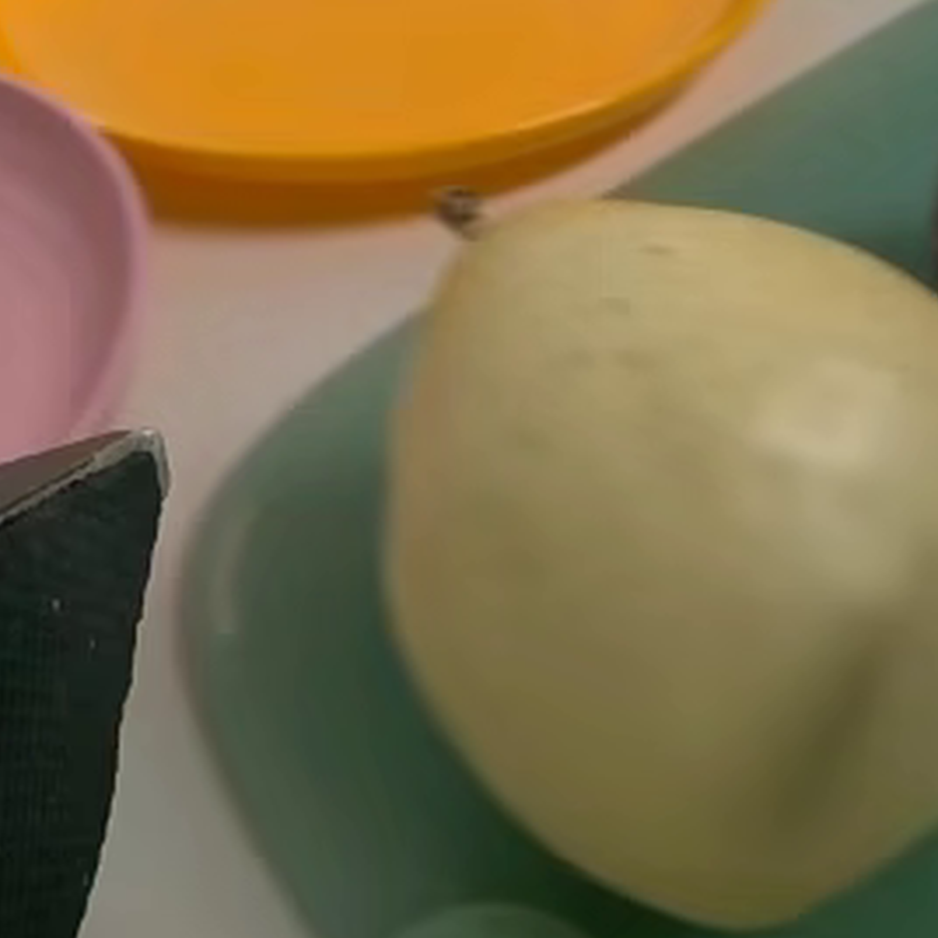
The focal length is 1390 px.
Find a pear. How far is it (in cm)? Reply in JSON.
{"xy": [740, 572], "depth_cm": 12.6}
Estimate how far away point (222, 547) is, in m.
0.209
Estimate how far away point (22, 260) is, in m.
0.260
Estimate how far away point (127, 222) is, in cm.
24.8
